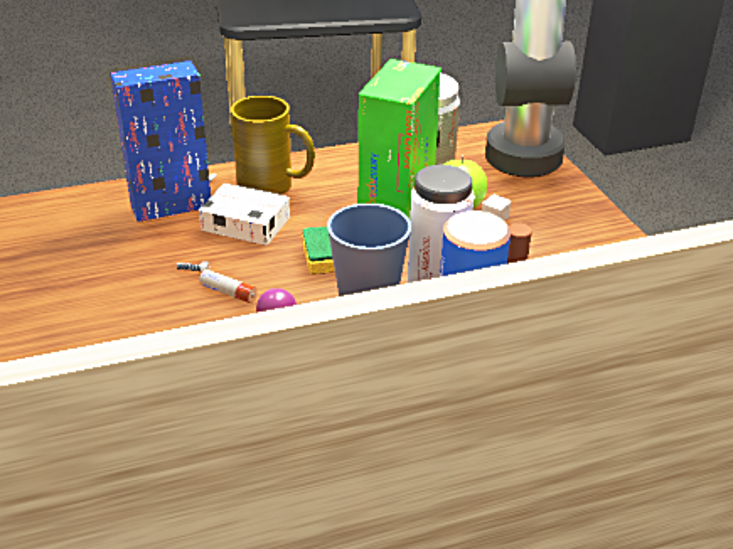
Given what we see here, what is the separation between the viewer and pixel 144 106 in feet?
3.727

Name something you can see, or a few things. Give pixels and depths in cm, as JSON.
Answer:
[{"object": "box", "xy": [396, 132], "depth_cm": 113.6}, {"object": "cup", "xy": [368, 233], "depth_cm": 107.5}, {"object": "mug", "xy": [267, 145], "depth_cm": 122.1}]

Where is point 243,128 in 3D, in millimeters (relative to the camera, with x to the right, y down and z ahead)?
(-147, -174, 1212)

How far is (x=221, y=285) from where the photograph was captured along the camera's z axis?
3.566ft

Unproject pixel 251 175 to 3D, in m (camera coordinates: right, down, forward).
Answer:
(-0.142, -0.121, 1.245)

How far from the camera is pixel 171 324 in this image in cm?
105.3

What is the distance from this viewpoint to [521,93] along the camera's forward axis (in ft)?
4.119

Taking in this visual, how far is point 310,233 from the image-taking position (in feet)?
3.790

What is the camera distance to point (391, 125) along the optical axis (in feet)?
3.719

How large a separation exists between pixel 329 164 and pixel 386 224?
11.56 inches

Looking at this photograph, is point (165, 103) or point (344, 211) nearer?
point (344, 211)

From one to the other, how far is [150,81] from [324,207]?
10.19 inches

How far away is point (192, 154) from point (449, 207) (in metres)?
0.343

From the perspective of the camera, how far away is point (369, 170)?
1.178 metres

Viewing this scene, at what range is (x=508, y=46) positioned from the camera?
1255mm

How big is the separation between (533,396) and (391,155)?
51.3 cm
